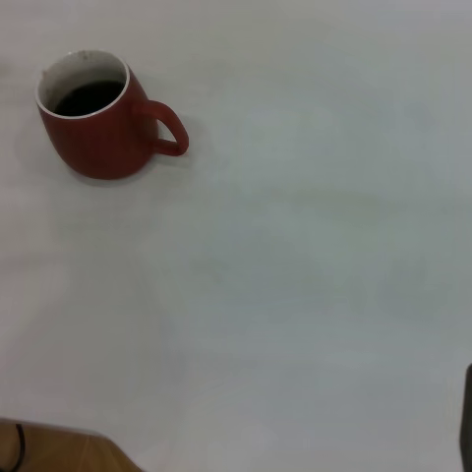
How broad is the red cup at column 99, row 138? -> Approx. 9.5 cm.
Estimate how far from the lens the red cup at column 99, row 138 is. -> Approx. 52.1 cm.
